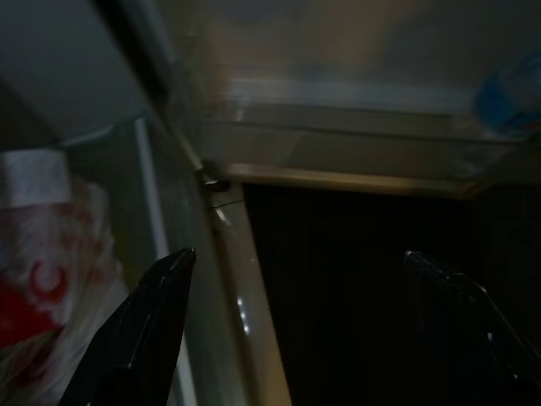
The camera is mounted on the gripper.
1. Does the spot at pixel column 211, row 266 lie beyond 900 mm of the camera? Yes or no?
no
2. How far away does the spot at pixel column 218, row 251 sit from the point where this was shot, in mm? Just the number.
753
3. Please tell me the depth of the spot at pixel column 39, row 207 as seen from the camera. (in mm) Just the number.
362
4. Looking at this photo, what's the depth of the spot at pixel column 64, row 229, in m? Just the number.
0.373
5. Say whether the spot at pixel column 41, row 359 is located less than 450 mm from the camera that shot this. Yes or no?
yes
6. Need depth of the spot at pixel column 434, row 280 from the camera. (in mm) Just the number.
95
